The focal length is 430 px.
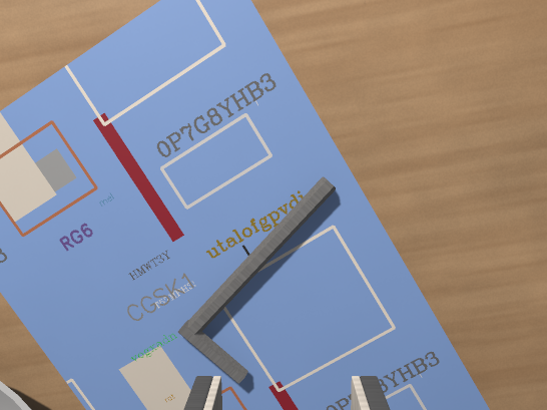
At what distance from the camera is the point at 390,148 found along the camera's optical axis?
0.172 metres

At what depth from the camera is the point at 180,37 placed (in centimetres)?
15.5

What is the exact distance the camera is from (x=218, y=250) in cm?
16.5

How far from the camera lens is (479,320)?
0.180 meters

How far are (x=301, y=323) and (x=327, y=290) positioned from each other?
0.017 metres

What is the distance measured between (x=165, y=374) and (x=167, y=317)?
2.5 centimetres

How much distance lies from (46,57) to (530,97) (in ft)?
0.625

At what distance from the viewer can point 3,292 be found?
17.1 centimetres

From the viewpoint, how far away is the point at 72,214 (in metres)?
0.165

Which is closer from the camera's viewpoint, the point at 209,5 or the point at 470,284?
the point at 209,5

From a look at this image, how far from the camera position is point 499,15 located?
0.538 feet

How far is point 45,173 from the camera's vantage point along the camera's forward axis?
0.164m

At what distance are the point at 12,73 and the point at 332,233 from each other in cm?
14.2

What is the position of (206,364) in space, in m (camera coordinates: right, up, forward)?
(-0.027, -0.064, 0.171)

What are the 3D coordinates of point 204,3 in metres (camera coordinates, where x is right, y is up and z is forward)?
(-0.024, 0.070, 0.153)

